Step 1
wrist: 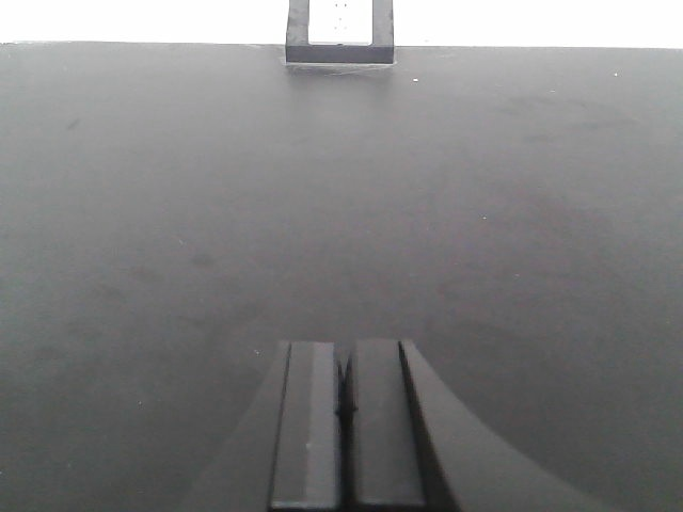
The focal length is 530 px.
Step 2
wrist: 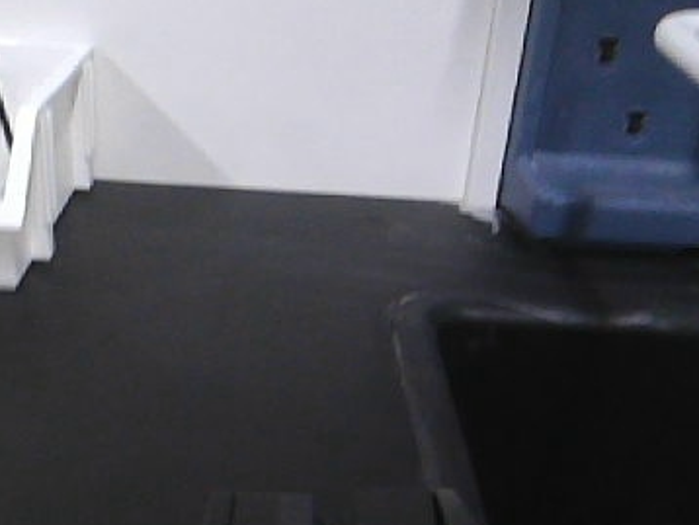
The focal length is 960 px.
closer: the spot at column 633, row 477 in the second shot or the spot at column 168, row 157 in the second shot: the spot at column 633, row 477 in the second shot
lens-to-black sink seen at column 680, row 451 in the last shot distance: 0.688 m
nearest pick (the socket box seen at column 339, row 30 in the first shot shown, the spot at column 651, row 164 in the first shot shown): the spot at column 651, row 164 in the first shot shown
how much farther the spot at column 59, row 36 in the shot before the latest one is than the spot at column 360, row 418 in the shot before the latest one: 0.707 m
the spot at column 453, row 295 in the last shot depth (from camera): 0.671 m
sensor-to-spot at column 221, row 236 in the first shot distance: 0.390 m
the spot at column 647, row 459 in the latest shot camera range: 0.689 m
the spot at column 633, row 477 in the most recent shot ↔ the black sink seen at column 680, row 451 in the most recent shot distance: 0.037 m
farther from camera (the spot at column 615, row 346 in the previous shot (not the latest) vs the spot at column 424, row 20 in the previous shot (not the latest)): the spot at column 424, row 20 in the previous shot (not the latest)
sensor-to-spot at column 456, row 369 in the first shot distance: 0.288 m
